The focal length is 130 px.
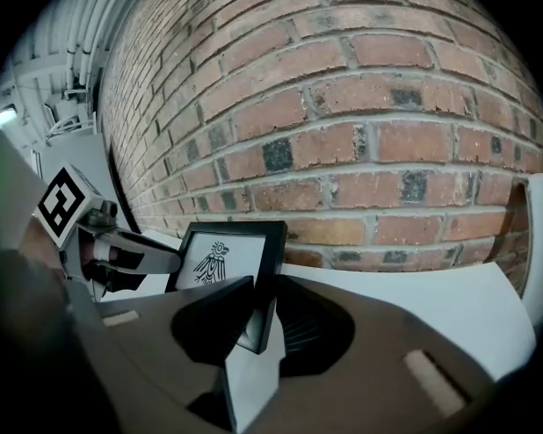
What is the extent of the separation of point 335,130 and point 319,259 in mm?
197

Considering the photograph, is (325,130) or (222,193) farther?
(222,193)

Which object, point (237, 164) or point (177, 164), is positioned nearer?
point (237, 164)

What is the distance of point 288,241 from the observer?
0.228 m

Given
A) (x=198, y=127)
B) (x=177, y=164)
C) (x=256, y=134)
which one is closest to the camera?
(x=256, y=134)

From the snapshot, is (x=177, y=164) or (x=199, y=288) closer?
(x=199, y=288)

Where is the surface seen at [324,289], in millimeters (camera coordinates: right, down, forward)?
(34, 46, 76)

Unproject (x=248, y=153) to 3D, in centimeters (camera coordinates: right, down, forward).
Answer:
(-3.5, -9.7, 18.6)

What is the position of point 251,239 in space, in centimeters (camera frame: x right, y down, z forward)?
(-2.0, 2.2, 13.0)

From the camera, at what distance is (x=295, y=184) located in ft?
0.590

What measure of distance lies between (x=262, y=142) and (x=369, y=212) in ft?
0.573

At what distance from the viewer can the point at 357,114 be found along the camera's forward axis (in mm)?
112

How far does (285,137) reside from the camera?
0.514 feet

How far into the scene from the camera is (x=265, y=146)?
0.563 feet

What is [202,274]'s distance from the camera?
5.22 inches

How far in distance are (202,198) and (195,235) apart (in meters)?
0.148

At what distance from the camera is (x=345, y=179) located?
0.150 metres

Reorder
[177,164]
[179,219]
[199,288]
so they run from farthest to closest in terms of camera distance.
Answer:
[179,219] > [177,164] > [199,288]

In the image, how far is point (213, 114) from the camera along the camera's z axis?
176 mm

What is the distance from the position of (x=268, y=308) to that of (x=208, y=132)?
0.889ft

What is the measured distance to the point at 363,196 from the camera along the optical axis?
0.150 m

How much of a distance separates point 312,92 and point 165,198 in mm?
469

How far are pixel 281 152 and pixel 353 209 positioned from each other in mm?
124
